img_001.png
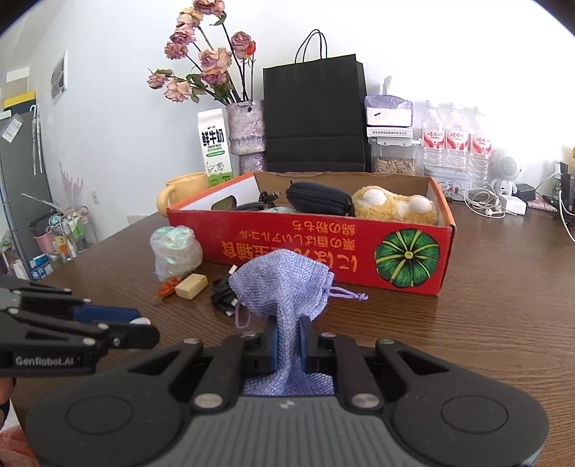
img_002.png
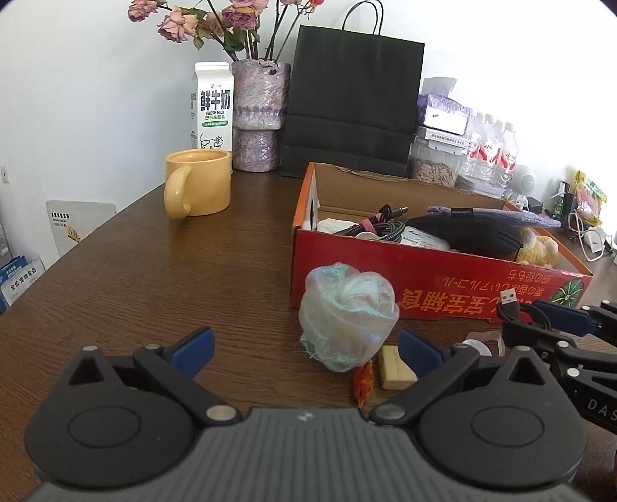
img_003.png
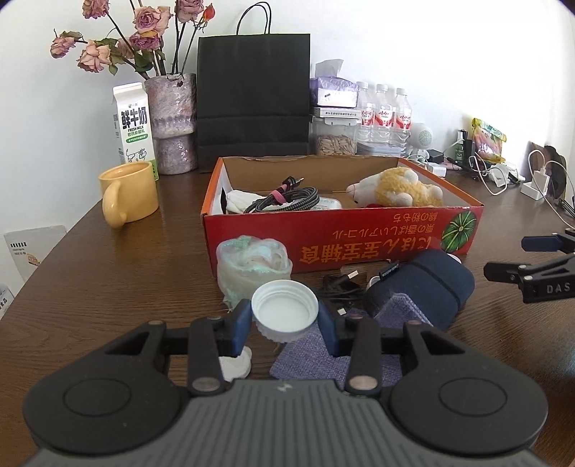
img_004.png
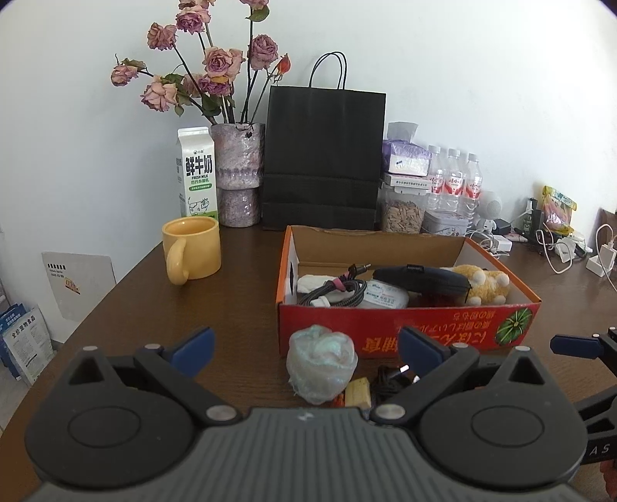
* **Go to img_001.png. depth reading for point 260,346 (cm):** 10.0
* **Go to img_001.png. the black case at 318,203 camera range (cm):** 26.8
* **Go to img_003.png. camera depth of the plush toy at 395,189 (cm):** 30.2
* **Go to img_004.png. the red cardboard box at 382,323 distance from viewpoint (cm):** 26.9
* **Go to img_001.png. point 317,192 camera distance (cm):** 26.7
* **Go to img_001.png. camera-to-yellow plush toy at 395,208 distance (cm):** 26.1
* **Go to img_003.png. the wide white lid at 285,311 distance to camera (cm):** 13.8
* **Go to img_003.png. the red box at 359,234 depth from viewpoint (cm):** 25.4
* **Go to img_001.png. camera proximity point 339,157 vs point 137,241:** point 137,241
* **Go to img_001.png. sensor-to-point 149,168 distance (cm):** 102.8
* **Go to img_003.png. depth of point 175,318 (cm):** 21.5
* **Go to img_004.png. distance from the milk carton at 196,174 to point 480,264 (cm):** 56.8
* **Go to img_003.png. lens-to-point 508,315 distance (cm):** 20.2
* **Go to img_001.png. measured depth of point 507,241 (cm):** 30.6
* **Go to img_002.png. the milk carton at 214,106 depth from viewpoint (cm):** 46.8
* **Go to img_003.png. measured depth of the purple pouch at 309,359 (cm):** 16.7
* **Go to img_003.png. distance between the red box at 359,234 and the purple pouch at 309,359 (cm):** 13.5
